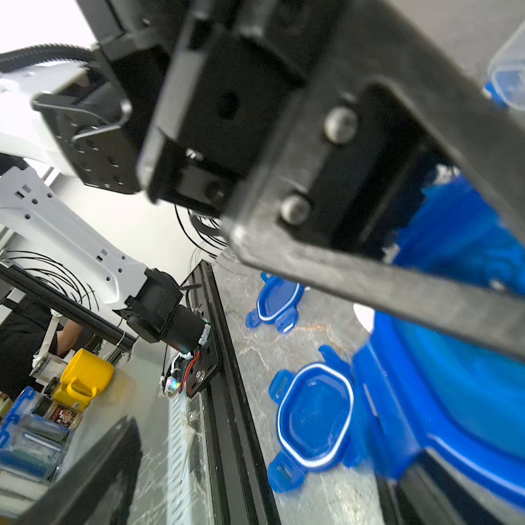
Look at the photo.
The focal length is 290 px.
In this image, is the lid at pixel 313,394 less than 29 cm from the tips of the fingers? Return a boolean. True
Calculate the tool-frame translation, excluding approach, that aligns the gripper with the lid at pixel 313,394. Right by 5.2 cm, down by 14.0 cm
